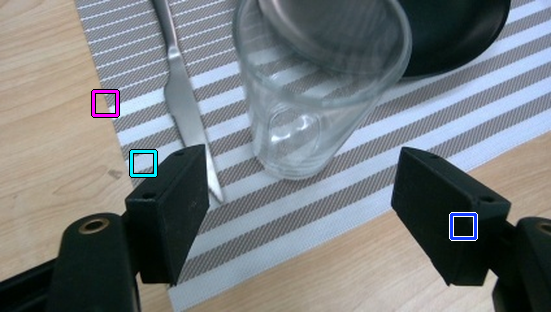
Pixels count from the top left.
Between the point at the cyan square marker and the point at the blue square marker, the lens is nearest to the point at the blue square marker.
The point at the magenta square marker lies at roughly 20.9 cm from the camera.
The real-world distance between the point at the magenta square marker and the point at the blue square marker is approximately 22.9 cm.
